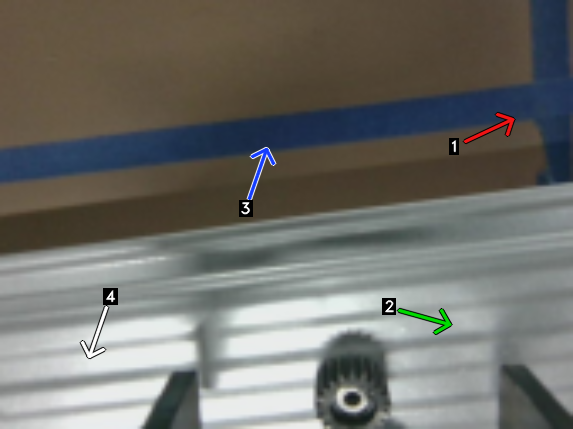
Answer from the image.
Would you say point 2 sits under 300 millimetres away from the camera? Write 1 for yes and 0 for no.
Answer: 1
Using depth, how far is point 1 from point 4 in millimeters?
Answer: Roughly 142 millimetres.
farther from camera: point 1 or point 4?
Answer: Point 4.
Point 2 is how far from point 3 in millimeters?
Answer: Roughly 74 millimetres.
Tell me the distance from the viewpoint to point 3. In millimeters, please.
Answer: Roughly 140 millimetres.
